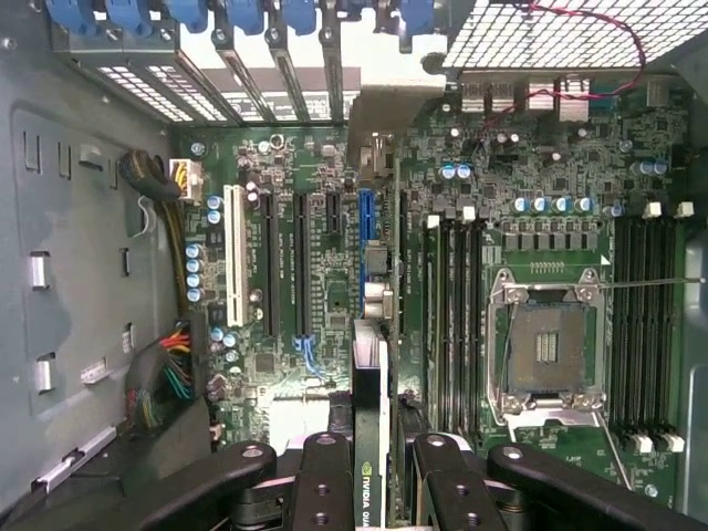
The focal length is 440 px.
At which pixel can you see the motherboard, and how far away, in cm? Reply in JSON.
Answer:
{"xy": [276, 332], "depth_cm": 27.6}

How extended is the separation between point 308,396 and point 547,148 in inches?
8.61

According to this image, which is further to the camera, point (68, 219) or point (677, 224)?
point (677, 224)

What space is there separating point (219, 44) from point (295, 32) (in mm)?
30

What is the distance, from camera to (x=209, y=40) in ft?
0.54

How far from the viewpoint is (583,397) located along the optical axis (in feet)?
0.92

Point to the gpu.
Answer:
(372,364)

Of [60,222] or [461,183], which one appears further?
[461,183]

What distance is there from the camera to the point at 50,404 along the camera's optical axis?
16.2 centimetres

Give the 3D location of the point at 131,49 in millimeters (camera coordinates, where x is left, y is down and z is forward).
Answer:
(84, -84, 163)

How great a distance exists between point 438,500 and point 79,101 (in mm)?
201

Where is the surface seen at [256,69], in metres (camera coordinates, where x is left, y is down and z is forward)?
(0.042, -0.087, 0.186)

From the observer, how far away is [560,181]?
273 mm

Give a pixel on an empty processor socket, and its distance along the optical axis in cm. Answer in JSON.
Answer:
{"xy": [549, 347], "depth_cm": 28.1}

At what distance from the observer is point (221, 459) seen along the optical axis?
96 mm

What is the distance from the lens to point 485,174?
0.902 ft

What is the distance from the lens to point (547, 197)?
0.905ft

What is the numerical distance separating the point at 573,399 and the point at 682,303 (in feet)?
0.31

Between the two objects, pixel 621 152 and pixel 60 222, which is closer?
pixel 60 222

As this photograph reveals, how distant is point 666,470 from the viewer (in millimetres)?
289
